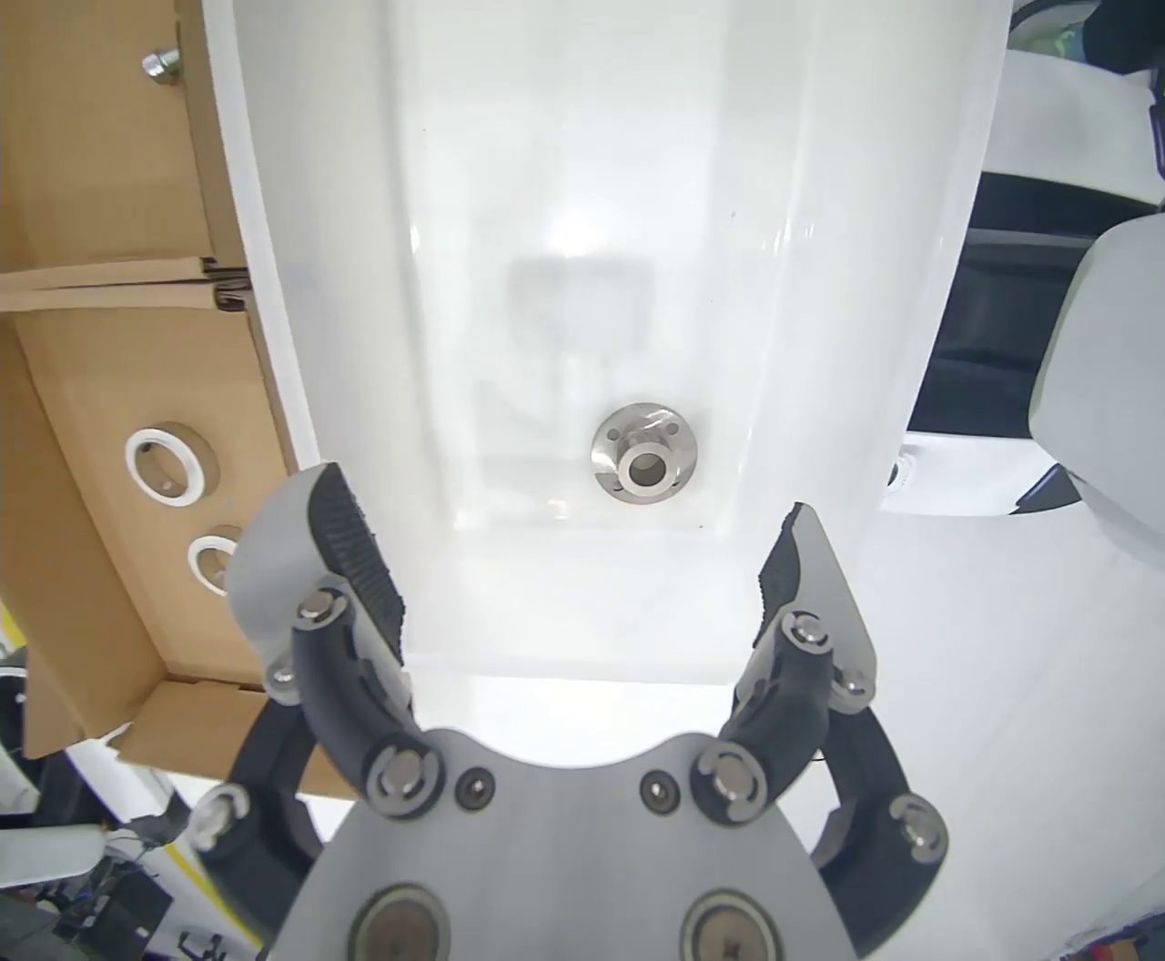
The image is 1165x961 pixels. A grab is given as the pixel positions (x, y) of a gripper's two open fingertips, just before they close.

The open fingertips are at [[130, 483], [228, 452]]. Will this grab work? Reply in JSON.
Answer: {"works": true}

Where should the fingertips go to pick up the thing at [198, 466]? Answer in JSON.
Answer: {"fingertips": [[135, 410], [212, 512]]}

